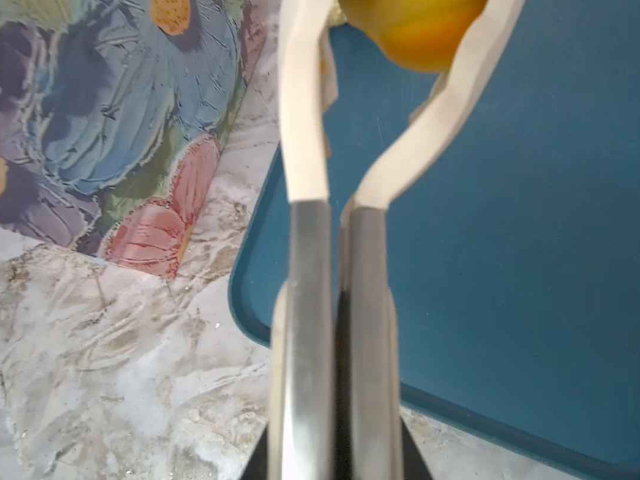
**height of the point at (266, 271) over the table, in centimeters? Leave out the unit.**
0.0

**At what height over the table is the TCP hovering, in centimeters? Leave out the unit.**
16.1

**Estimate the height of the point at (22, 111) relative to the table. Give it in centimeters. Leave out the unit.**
15.1

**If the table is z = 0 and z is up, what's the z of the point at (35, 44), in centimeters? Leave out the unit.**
16.1

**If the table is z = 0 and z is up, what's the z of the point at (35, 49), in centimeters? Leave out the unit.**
16.0

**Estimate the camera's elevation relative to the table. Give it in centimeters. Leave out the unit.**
26.4

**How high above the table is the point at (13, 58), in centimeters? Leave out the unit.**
16.5

